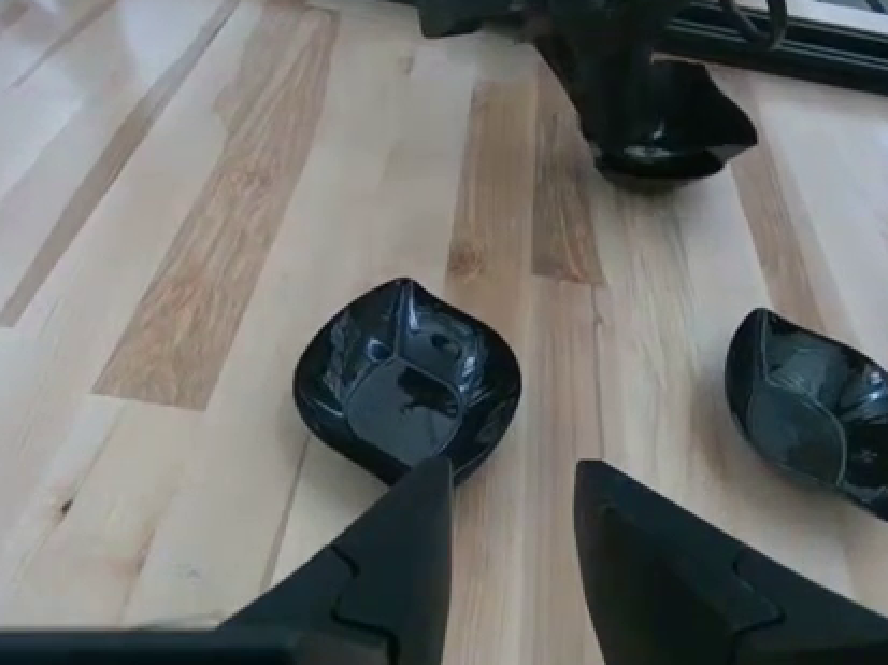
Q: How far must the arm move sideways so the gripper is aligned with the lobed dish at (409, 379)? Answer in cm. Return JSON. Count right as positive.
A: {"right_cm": -2.6}
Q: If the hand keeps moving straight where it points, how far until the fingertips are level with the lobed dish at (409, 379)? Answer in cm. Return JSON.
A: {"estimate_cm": 17.3}
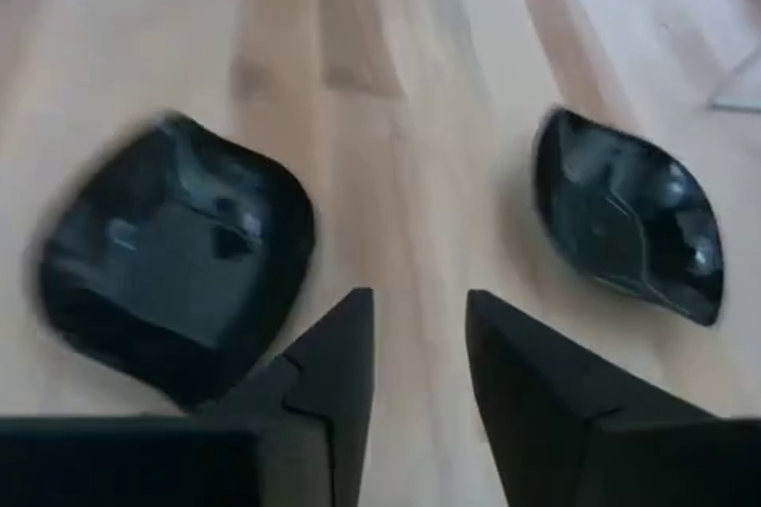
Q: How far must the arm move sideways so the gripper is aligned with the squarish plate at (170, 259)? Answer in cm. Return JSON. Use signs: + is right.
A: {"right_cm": -8.2}
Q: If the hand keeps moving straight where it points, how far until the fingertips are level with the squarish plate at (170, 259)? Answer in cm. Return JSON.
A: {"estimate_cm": 7.5}
